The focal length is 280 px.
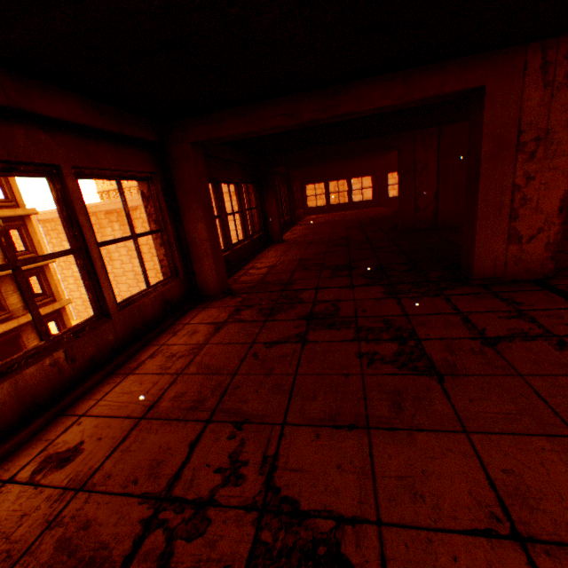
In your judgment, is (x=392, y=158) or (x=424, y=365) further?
(x=392, y=158)

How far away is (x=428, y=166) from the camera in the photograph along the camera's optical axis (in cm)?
786

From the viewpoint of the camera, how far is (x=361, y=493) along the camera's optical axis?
4.68ft

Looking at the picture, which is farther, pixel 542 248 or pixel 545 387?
pixel 542 248

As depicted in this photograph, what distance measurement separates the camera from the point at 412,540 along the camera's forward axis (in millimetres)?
1214

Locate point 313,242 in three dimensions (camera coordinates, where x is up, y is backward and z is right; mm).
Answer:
(1252, -8617, 902)

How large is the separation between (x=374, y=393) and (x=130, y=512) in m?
1.64

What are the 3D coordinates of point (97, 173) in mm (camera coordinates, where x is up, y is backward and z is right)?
(1201, -3088, -2031)

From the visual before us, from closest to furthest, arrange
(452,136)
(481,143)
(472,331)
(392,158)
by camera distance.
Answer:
1. (472,331)
2. (481,143)
3. (452,136)
4. (392,158)

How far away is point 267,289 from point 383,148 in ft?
19.2

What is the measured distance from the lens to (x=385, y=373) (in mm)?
2301

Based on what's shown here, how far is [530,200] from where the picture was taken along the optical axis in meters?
3.44

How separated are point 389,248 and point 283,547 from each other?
6097 mm

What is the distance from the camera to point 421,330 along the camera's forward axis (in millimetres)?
2865

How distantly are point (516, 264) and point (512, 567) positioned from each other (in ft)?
11.9

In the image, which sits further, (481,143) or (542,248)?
(542,248)

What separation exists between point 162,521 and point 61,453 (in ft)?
3.45

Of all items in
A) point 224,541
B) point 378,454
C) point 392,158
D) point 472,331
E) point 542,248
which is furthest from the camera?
point 392,158

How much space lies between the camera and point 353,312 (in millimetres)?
3477

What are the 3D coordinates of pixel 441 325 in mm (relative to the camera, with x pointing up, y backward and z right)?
(-423, -2912, 1615)

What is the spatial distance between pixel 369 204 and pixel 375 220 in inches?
262

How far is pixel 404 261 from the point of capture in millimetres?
5352

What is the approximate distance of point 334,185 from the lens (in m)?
36.4
